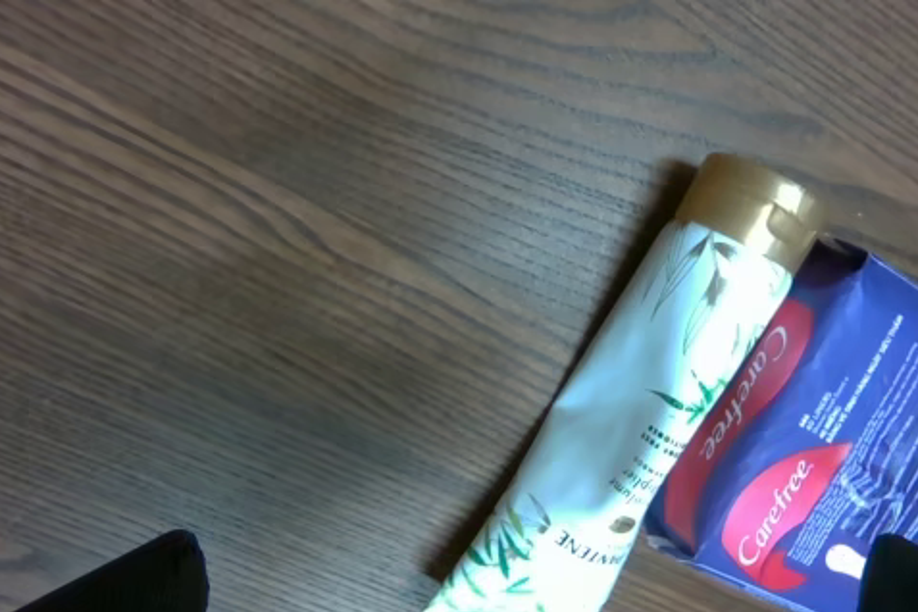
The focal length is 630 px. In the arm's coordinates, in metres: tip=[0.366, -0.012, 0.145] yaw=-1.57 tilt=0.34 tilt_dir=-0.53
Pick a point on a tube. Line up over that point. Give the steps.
Tube: pixel (514, 607)
Spot straight below the gripper: (451, 370)
Gap right in the image ≈ 0.022 m
Gap up in the image ≈ -0.086 m
Image right, in the arm's axes = (cos(yaw), sin(yaw)) = (cos(-1.57), sin(-1.57)) = (0.001, -1.000)
Image up, in the arm's axes = (-sin(yaw), cos(yaw)) = (1.000, 0.001)
Move = gap right × image right + gap up × image up = 0.022 × (0.001, -1.000) + (-0.086) × (1.000, 0.001) = (-0.086, -0.022) m
Target = tip + move = (0.366, -0.012) + (-0.086, -0.022) = (0.280, -0.034) m
Distance to move = √((-0.086)² + (-0.022)²) = 0.089 m
Already lined up (within 0.02 m)? 0.089 ≥ 0.02, so no
